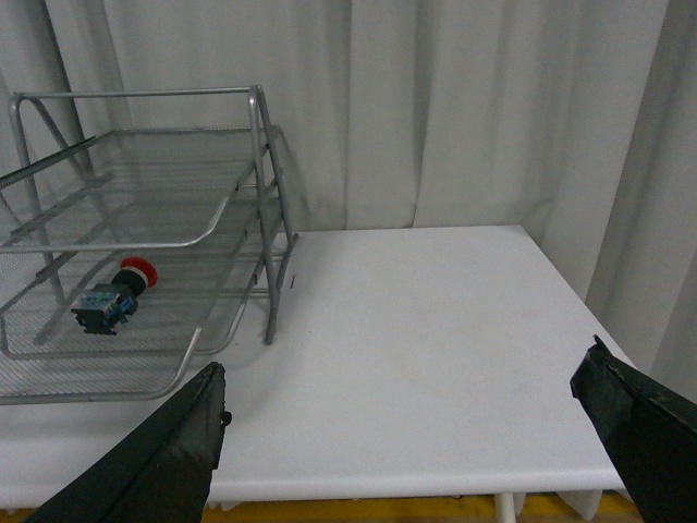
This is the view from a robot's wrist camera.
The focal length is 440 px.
Would the button at column 114, row 295 sit on the left once the photo is rotated through 180 degrees?
no
If the button at column 114, row 295 must leave the photo by the nearest side, which way does it travel, left or right?
left
